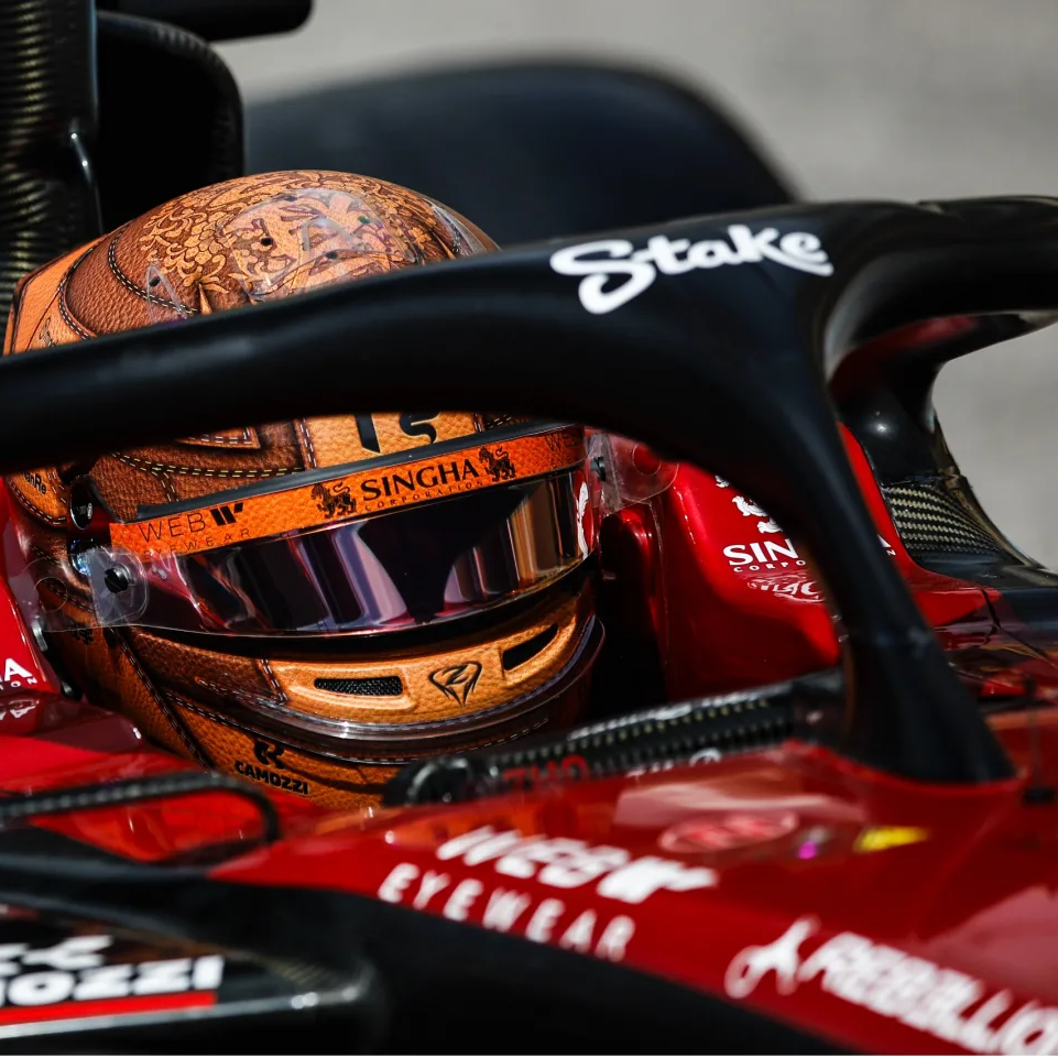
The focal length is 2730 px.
**Question:** width of the orange racing helmet, in mm?
**Answer:** 251 mm

**Question:** Find the depth of the sponsor sticker at (x=352, y=493). In mm, please.
**Answer:** 1190 mm

**Question:** Determine the distance from the stake logo at (x=679, y=262) to the sponsor sticker at (x=352, y=493). In mm, please.
**Answer:** 204 mm

